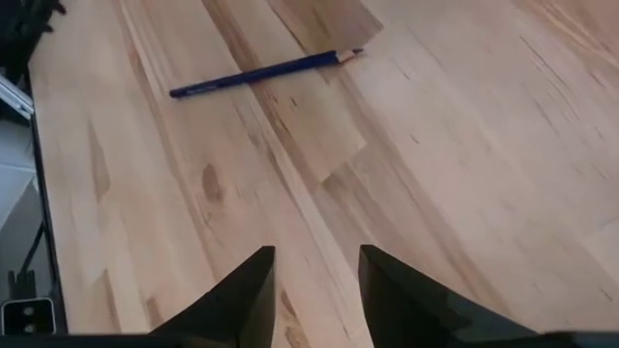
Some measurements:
vertical gripper jog to the dark pencil in wrist frame	Up: 5.9 cm.
distance from camera to the dark pencil	21.4 cm.
hand lateral shift for the dark pencil	Right: 1.4 cm.
